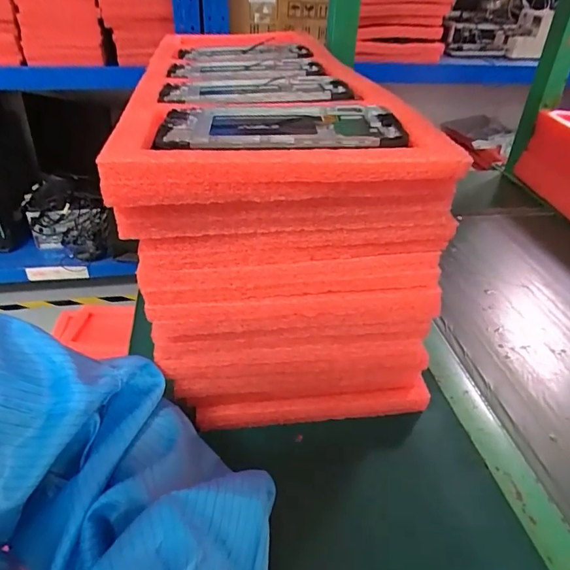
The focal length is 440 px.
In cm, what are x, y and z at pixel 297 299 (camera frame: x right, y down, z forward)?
(0.9, 1.0, 30.9)

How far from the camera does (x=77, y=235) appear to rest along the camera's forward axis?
1771 millimetres

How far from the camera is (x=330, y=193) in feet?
0.849

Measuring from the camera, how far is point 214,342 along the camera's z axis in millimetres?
323

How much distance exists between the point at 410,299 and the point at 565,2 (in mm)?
692

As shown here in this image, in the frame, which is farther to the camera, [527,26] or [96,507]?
[527,26]

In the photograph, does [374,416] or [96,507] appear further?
[374,416]

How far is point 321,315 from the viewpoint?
0.315m

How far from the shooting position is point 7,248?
176.0 centimetres

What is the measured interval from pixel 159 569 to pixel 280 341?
160 millimetres

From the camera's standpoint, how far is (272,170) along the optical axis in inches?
9.54

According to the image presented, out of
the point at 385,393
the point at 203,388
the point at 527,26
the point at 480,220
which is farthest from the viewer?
the point at 527,26

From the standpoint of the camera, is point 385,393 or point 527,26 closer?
point 385,393

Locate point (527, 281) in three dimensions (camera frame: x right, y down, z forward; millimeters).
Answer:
(338, -5, 618)

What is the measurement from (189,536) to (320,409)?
18.2 centimetres

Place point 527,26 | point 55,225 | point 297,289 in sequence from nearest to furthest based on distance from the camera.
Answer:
point 297,289
point 527,26
point 55,225

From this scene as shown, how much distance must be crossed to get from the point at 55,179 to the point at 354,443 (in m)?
1.873

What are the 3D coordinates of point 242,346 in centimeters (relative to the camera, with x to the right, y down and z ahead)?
(-3.1, 4.5, 32.8)

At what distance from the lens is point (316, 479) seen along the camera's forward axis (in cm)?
36.9

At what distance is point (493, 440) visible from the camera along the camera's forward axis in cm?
39.5

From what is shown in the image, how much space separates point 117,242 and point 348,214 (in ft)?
5.490

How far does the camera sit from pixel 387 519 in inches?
13.61

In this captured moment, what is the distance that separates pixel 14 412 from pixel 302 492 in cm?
22.2
